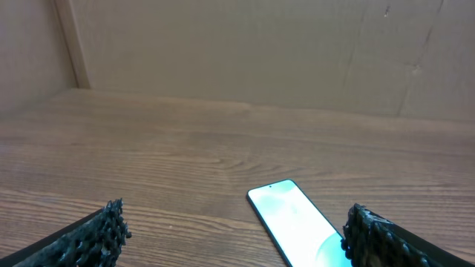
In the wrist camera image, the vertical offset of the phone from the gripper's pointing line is 15.6 cm down.
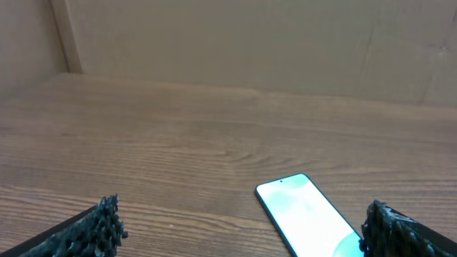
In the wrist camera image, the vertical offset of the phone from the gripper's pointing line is 15.6 cm down.
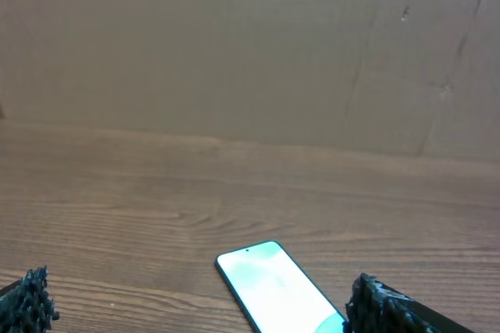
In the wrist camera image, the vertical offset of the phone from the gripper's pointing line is 15.6 cm down.
